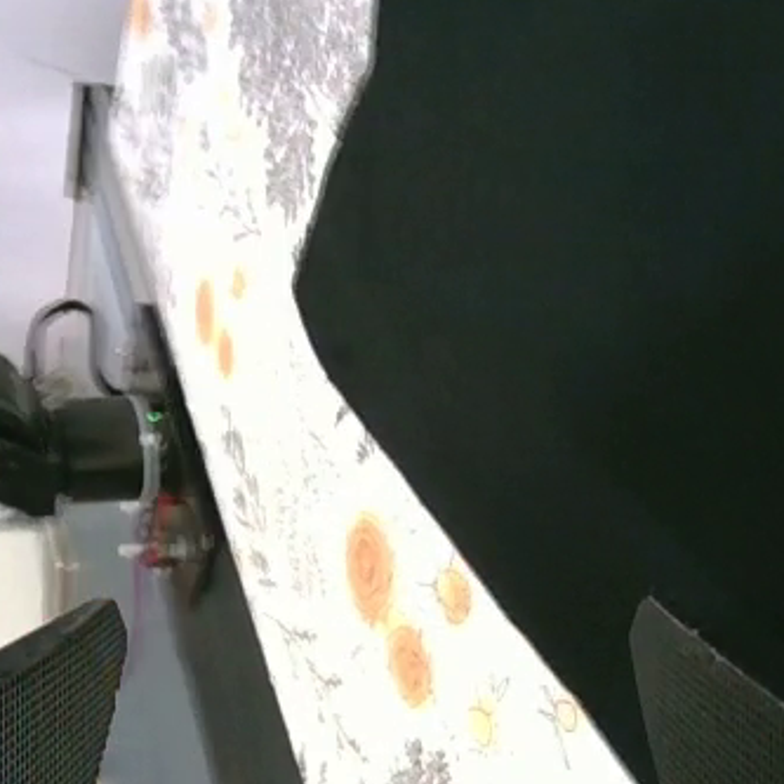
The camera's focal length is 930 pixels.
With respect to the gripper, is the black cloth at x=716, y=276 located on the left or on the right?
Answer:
Confirmed: right.
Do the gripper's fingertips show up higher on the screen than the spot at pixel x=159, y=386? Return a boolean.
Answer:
False.
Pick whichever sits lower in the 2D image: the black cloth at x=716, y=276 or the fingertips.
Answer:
The fingertips are lower in the 2D image.
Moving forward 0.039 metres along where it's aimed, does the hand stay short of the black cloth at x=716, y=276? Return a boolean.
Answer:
true
